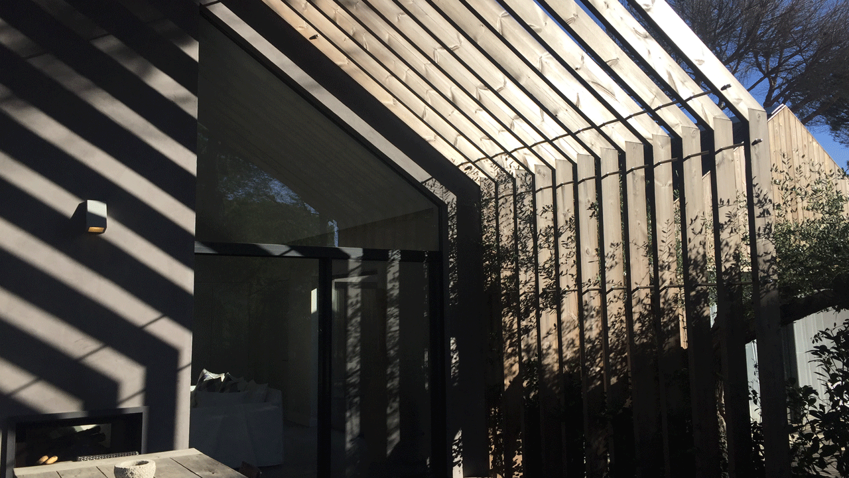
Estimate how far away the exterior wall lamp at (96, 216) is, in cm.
461.3
